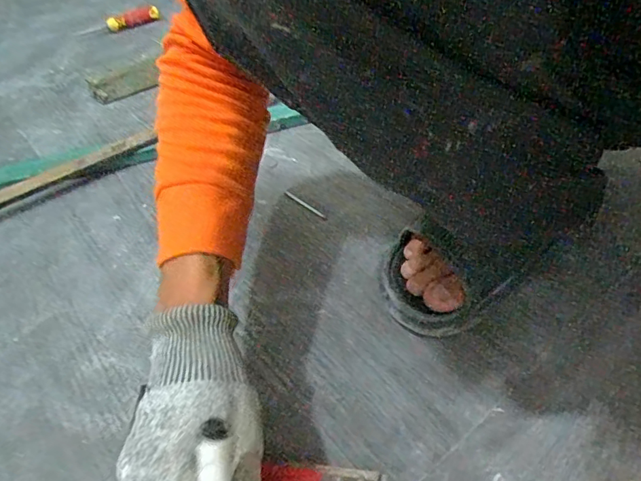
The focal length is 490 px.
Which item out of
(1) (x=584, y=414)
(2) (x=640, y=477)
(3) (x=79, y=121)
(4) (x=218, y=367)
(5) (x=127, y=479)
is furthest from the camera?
(3) (x=79, y=121)

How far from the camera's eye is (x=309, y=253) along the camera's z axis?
53.6 centimetres

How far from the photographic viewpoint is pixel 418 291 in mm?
453

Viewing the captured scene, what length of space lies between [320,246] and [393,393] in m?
0.191

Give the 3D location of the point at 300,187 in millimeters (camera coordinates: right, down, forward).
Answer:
(-25, -68, 623)

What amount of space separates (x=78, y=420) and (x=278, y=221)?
278 millimetres

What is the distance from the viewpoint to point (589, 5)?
16.94 inches

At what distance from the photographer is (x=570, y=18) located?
43.7 cm

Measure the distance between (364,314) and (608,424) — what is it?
0.220 meters

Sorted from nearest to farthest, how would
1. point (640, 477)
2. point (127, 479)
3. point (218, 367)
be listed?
point (127, 479) < point (218, 367) < point (640, 477)

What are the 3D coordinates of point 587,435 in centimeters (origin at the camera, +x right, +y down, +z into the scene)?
(20.6, 15.1, 36.5)

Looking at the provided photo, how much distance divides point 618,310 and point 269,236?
35.8cm

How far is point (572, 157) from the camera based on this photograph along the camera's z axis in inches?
18.37

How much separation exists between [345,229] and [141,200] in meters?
0.281

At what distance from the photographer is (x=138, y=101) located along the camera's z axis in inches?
32.29

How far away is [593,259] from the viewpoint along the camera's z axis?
45.1 cm

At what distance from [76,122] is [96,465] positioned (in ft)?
1.899

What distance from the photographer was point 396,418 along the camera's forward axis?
396 mm

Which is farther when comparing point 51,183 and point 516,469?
point 51,183

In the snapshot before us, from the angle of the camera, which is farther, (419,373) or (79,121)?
(79,121)

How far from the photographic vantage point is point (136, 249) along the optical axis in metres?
0.575

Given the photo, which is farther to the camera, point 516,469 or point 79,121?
point 79,121

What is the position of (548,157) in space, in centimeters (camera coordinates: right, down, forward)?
(22.6, -8.2, 46.9)
